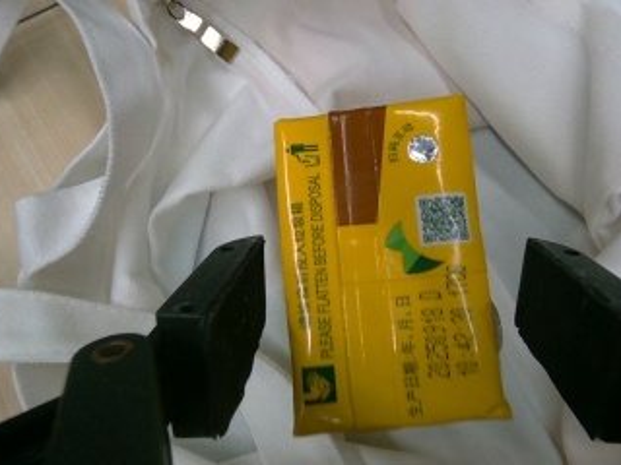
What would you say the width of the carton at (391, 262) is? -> 1.5 inches
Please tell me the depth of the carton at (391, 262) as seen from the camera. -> 3.2 inches
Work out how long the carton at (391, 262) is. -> 2.5 inches
